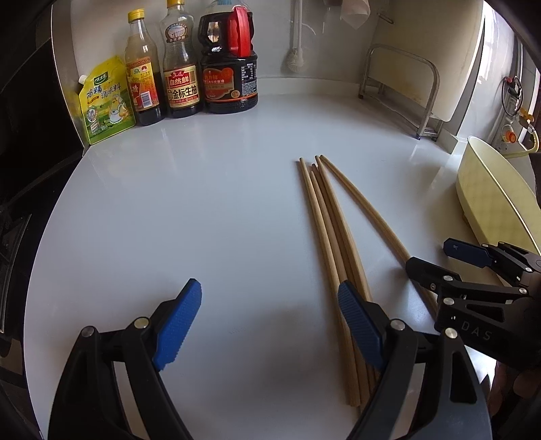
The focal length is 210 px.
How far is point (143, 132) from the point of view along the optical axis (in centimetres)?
30.1

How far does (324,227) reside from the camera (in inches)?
6.64

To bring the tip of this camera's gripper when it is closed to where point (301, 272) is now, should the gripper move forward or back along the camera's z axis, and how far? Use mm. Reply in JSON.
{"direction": "forward", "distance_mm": 19}

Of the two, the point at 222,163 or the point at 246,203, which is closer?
the point at 246,203

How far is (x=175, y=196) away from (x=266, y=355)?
169 mm

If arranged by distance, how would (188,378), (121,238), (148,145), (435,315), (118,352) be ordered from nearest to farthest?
(118,352)
(188,378)
(435,315)
(121,238)
(148,145)

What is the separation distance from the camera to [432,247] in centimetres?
16.2

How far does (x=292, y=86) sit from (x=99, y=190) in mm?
429

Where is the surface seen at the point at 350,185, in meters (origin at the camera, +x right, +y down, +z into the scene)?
(0.085, -0.044, 0.205)

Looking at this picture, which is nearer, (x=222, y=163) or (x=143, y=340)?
(x=143, y=340)

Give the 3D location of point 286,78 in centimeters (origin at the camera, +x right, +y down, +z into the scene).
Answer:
(3.7, -33.1, 37.5)

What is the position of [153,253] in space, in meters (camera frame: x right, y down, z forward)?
(-0.099, 0.023, 0.156)

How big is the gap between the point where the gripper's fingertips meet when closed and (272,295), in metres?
0.015

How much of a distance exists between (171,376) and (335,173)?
24.2cm

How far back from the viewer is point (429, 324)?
4.61 inches

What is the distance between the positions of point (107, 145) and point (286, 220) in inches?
14.90

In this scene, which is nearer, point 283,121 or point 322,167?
point 322,167

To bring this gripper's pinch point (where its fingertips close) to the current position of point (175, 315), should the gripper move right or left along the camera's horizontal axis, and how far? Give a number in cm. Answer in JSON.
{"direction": "left", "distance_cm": 4.2}

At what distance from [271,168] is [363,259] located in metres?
0.135

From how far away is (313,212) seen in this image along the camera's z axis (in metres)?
0.185

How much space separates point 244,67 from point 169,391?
0.405 meters

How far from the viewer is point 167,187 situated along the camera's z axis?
0.205 meters

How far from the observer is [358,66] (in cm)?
36.9

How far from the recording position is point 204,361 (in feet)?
0.355

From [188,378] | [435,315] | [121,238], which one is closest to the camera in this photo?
[188,378]

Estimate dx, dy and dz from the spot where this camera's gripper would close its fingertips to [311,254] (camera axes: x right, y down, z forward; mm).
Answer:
(33, -13, 28)

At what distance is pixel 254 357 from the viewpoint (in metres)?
0.112
